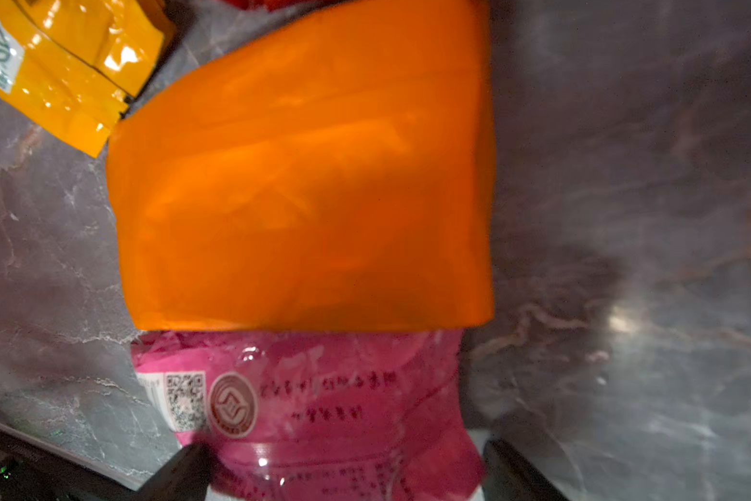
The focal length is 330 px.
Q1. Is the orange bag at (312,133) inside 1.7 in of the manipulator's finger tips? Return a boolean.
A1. false

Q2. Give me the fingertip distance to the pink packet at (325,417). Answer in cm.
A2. 2.9 cm

